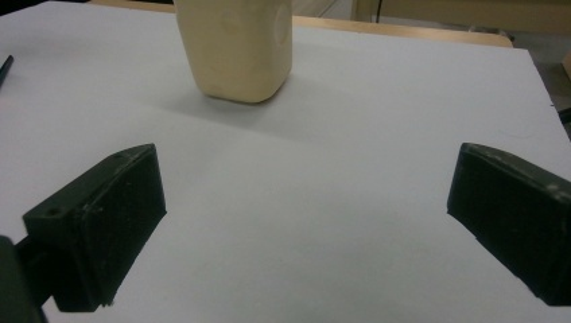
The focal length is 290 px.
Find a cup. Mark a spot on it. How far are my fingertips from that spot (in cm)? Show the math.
Where the fingertips would meet: at (308, 178), depth ≈ 11.2 cm
Cup: at (234, 46), depth ≈ 23.7 cm
Forward = object depth - fingertip depth = 23.7 - 11.2 = 12.5 cm
Right of the fingertips ≈ -4.9 cm
Down from the fingertips ≈ -10.0 cm
Straight-line distance = √(forward² + right² + down²) = √(12.5² + (-4.9)² + (-10.0)²) = 16.7 cm
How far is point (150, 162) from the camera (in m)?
0.09
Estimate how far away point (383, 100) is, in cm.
27.7
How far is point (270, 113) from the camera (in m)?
0.27
